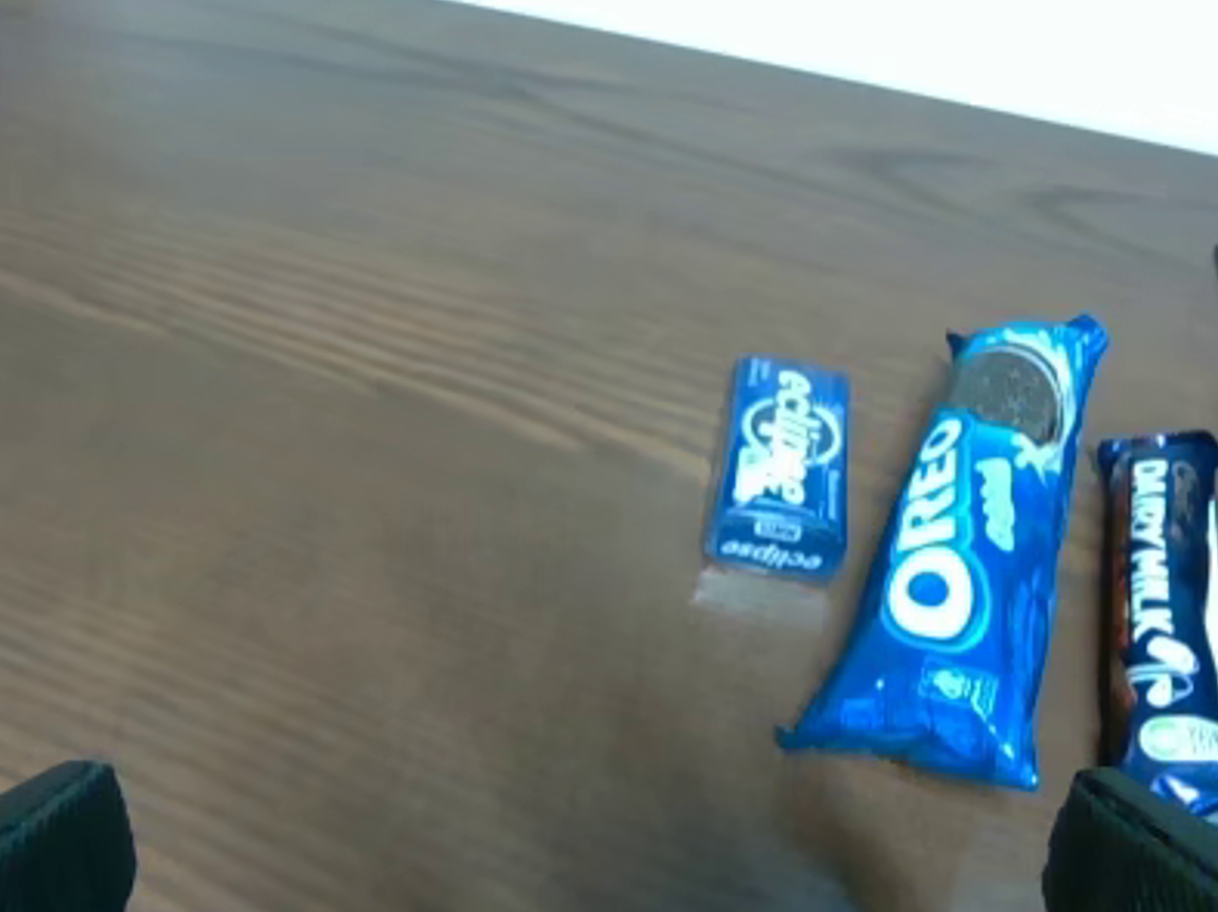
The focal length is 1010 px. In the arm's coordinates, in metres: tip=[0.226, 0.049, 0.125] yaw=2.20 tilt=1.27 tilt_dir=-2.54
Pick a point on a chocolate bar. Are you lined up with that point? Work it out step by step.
Chocolate bar: pixel (1173, 626)
Spot straight below the gripper: below the picture
Gap right in the picture ≈ 0.167 m
Gap up in the picture ≈ 0.117 m
Picture right, in the arm's axes = (cos(yaw), sin(yaw)) = (cos(2.20), sin(2.20)) = (-0.589, 0.808)
Picture up, in the arm's axes = (-sin(yaw), cos(yaw)) = (-0.808, -0.589)
Move = gap right × picture right + gap up × picture up = 0.167 × (-0.589, 0.808) + 0.117 × (-0.808, -0.589) = (-0.193, 0.066) m
New position = tip + move = (0.226, 0.049) + (-0.193, 0.066) = (0.033, 0.115) m
Length of the move = √((-0.193)² + 0.066²) = 0.204 m
Lined up (within 0.02 m)? 0.204 ≥ 0.02, so no
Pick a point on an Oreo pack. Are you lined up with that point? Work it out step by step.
Oreo pack: pixel (966, 551)
Spot straight below the gripper: below the picture
Gap right in the picture ≈ 0.107 m
Gap up in the picture ≈ 0.127 m
Picture right, in the arm's axes = (cos(yaw), sin(yaw)) = (cos(2.20), sin(2.20)) = (-0.589, 0.808)
Picture up, in the arm's axes = (-sin(yaw), cos(yaw)) = (-0.808, -0.589)
Move = gap right × picture right + gap up × picture up = 0.107 × (-0.589, 0.808) + 0.127 × (-0.808, -0.589) = (-0.166, 0.012) m
New position = tip + move = (0.226, 0.049) + (-0.166, 0.012) = (0.060, 0.061) m
Length of the move = √((-0.166)² + 0.012²) = 0.166 m
Lined up (within 0.02 m)? 0.166 ≥ 0.02, so no
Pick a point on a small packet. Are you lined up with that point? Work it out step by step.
Small packet: pixel (777, 465)
Spot straight below the gripper: below the picture
Gap right in the picture ≈ 0.068 m
Gap up in the picture ≈ 0.173 m
Picture right, in the arm's axes = (cos(yaw), sin(yaw)) = (cos(2.20), sin(2.20)) = (-0.589, 0.808)
Picture up, in the arm's axes = (-sin(yaw), cos(yaw)) = (-0.808, -0.589)
Move = gap right × picture right + gap up × picture up = 0.068 × (-0.589, 0.808) + 0.173 × (-0.808, -0.589) = (-0.180, -0.047) m
New position = tip + move = (0.226, 0.049) + (-0.180, -0.047) = (0.046, 0.002) m
Length of the move = √((-0.180)² + (-0.047)²) = 0.186 m
Lined up (within 0.02 m)? 0.186 ≥ 0.02, so no
